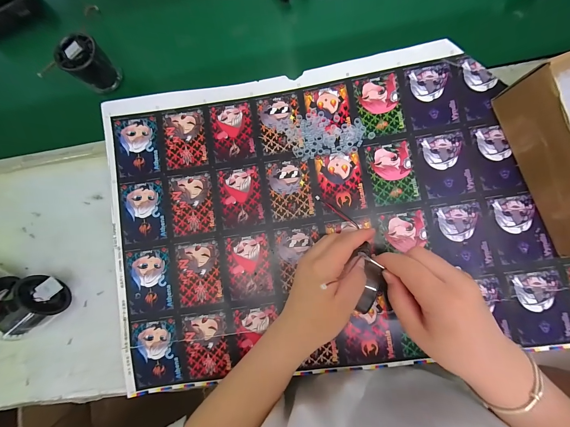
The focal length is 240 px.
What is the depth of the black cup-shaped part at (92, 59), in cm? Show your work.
Edges: (58, 43), (121, 81)
Real size: about 10.7 cm
Size in pixels = sqrt((121 - 58)^2 + (81 - 43)^2) = 74 px
Depth = focal length * real size / size in pixels = 240 * 10.7 / 74 = 34.7 cm
